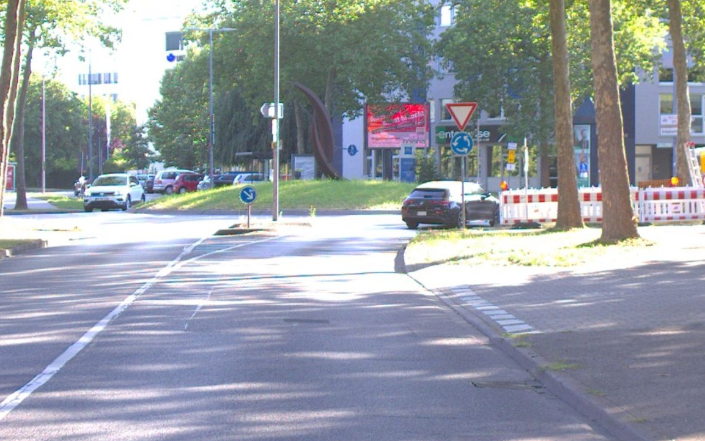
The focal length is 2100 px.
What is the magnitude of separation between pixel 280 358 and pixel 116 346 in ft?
5.14

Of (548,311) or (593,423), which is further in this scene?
(548,311)

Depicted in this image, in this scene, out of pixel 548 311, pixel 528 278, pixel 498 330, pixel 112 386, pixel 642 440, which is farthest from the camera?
pixel 528 278

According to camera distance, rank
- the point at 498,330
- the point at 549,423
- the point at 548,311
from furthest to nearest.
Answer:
1. the point at 548,311
2. the point at 498,330
3. the point at 549,423

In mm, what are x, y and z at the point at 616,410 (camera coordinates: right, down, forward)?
(1717, 1225, 13690)

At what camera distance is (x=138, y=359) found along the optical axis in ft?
56.1

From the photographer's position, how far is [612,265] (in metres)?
32.2

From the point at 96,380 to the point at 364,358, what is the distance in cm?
325

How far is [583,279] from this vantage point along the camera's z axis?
29.4m

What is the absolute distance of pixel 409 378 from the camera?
52.8 ft

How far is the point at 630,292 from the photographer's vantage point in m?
26.1

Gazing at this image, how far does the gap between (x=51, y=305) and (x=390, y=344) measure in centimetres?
594

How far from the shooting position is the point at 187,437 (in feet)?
39.4

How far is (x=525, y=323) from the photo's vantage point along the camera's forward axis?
2134 cm

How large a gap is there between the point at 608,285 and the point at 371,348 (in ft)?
31.5

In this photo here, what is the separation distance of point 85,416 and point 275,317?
8.97 m

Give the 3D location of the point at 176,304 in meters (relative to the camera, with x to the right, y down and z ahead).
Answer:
(-2.00, 0.95, 23.77)

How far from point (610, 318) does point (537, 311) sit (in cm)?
177

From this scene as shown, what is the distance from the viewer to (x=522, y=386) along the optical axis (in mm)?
16035

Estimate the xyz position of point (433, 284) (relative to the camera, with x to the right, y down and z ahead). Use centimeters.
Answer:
(111, 88, 2879)

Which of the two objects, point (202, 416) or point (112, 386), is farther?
point (112, 386)

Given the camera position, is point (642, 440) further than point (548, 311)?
No

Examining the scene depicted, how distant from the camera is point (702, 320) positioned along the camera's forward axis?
2115cm
